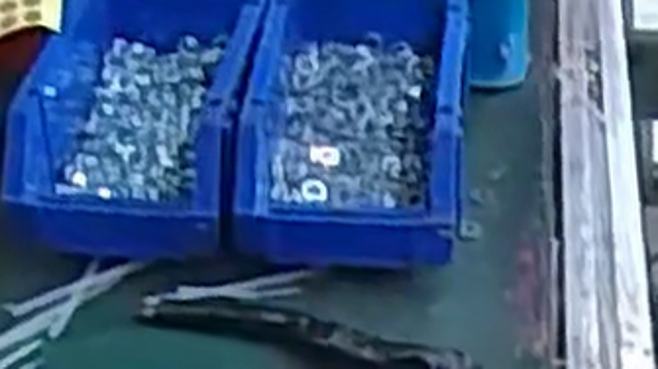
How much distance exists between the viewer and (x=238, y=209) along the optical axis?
670 millimetres

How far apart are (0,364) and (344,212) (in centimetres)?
16.8

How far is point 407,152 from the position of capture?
75.0 cm

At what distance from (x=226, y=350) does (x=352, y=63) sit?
193mm

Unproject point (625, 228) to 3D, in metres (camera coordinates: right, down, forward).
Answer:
(0.148, 0.022, 0.738)

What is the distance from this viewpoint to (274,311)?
665mm

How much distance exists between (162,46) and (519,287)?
24.3 cm

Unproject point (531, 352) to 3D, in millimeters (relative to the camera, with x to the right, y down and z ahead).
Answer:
(87, 72, 635)

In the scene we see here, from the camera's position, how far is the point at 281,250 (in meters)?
0.694

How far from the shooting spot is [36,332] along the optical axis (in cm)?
66.5

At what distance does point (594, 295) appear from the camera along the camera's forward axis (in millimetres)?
711

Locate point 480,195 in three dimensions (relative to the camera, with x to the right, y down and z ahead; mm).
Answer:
(75, 5, 736)

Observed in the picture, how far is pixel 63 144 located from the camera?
2.483 feet

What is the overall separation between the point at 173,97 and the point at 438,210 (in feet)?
0.585

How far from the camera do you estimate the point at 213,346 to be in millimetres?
655

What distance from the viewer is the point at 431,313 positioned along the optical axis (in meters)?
0.673

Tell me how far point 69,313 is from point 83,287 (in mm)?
14
